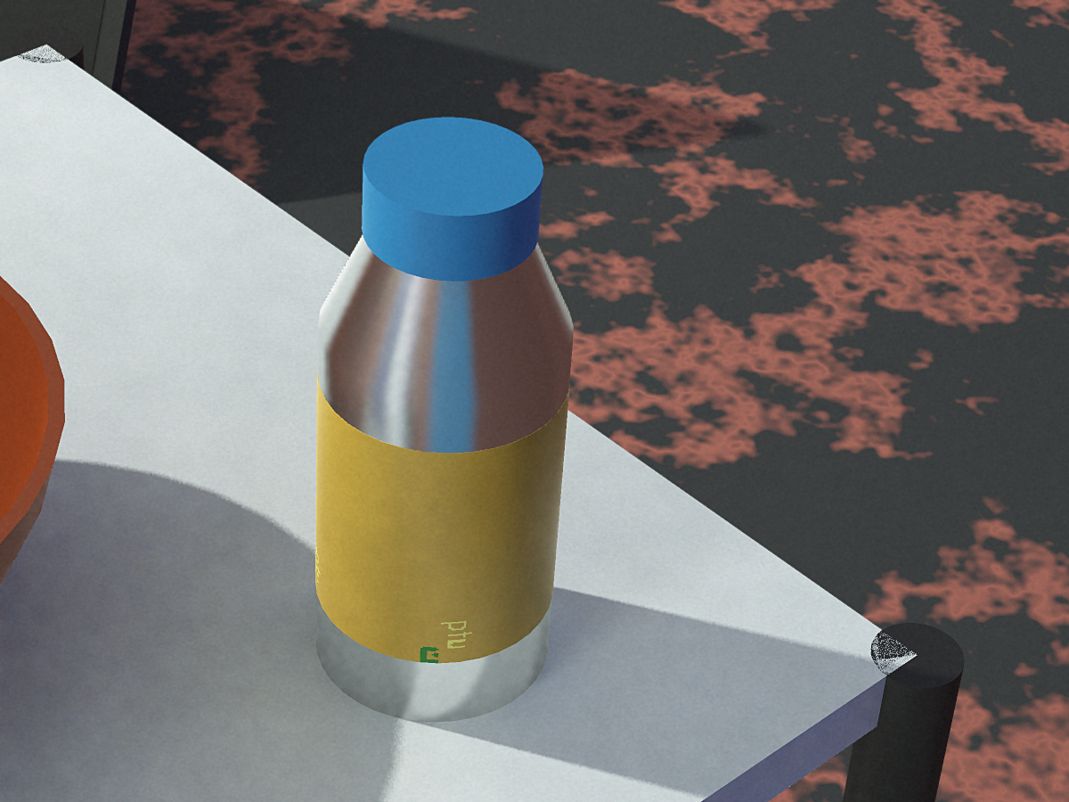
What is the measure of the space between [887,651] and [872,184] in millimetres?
593

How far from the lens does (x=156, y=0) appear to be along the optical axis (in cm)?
117.6

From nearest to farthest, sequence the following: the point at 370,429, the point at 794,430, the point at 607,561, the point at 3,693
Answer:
the point at 370,429
the point at 3,693
the point at 607,561
the point at 794,430

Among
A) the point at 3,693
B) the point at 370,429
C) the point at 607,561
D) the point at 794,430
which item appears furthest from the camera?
the point at 794,430

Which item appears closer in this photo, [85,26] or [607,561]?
[607,561]

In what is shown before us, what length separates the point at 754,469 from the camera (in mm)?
944

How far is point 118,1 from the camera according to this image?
101.3 cm

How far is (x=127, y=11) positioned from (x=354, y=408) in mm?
588

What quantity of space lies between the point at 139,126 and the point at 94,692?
7.66 inches

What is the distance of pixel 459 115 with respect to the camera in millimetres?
1116

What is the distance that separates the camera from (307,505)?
543mm

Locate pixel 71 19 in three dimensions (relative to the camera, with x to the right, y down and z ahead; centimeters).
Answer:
(-17.5, -14.5, 102.0)

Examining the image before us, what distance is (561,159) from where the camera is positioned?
1094 mm

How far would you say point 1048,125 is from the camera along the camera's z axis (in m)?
1.14

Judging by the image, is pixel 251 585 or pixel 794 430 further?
pixel 794 430

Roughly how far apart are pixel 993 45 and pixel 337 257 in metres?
0.64

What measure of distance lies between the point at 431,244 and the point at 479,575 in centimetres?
6.7

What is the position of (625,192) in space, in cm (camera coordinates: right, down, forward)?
(3.6, -8.3, 107.7)

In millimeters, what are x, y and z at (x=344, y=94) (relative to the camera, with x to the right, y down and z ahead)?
(-79, -128, 1123)

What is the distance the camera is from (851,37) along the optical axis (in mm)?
1184

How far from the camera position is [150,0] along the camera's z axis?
1.18m

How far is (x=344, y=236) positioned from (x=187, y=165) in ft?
1.32

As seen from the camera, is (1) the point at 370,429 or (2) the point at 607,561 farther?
(2) the point at 607,561
